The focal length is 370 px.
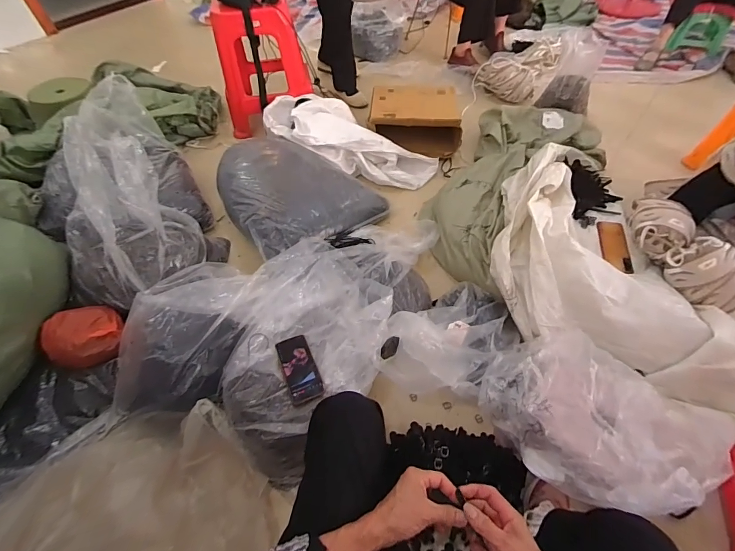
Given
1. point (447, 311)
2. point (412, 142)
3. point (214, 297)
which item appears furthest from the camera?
point (412, 142)

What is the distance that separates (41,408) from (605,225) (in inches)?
62.25

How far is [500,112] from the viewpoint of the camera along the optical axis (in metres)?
1.500

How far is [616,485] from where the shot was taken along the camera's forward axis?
64.4 centimetres

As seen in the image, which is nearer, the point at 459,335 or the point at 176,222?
the point at 459,335

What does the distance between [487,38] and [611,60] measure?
69.0cm

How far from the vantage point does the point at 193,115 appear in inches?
65.46

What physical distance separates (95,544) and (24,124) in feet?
6.611

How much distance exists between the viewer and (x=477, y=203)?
3.748ft

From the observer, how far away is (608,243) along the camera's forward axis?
106.4 cm

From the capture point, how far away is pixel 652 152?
1.613 meters

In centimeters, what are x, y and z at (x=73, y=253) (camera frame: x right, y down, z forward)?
(-81.3, -6.1, 100.9)

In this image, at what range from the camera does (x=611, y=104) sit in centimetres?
189.4

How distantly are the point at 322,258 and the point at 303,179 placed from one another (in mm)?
352

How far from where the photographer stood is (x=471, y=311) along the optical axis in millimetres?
1030

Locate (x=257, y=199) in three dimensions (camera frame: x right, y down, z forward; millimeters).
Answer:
(-358, -247, 1182)

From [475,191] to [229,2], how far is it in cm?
124.5

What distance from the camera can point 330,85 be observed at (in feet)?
6.519

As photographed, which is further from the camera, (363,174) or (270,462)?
(363,174)

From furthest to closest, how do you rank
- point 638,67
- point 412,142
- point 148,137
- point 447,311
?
point 638,67
point 412,142
point 148,137
point 447,311

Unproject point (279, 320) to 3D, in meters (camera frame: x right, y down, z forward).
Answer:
(-0.220, 0.113, 0.915)

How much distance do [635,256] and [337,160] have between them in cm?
104.9

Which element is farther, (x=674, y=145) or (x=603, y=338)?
(x=674, y=145)
